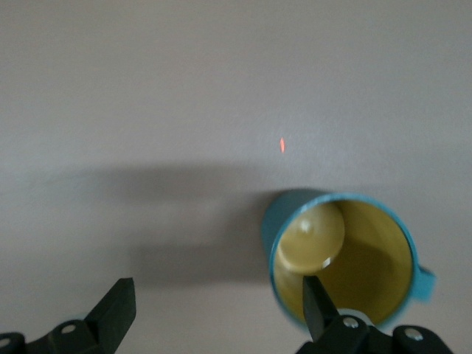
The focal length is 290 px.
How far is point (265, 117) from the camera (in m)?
0.249
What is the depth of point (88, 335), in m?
0.099
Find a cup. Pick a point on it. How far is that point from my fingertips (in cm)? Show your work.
Where the fingertips would meet: pixel (219, 282), depth ≈ 16.4 cm
Cup: pixel (344, 239), depth ≈ 24.7 cm
Ahead = object depth - fingertip depth = 24.7 - 16.4 = 8.3 cm
Right of the fingertips ≈ 10.4 cm
Down from the fingertips ≈ -0.7 cm
Distance = √(ahead² + right² + down²) = √(8.3² + 10.4² + (-0.7)²) = 13.3 cm
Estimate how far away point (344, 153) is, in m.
0.250
